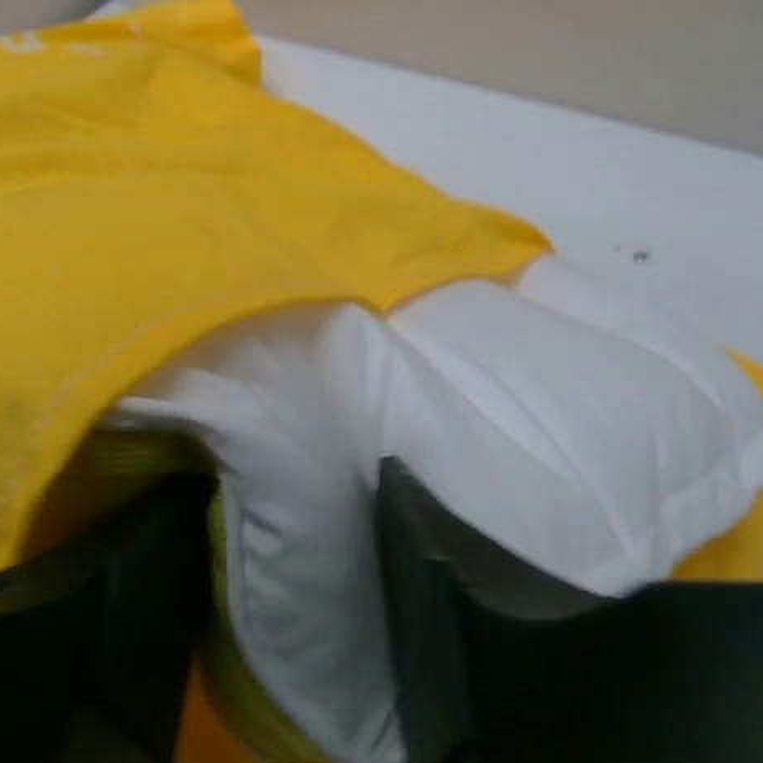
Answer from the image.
(1) Relative to the hand, does the pillow at (568, 445) fall on the left or right?
Solution: right
(2) Forward gap along the gripper's pointing direction between gripper tips and the pillow at (568, 445)? [centimetres]
Solution: 2.6
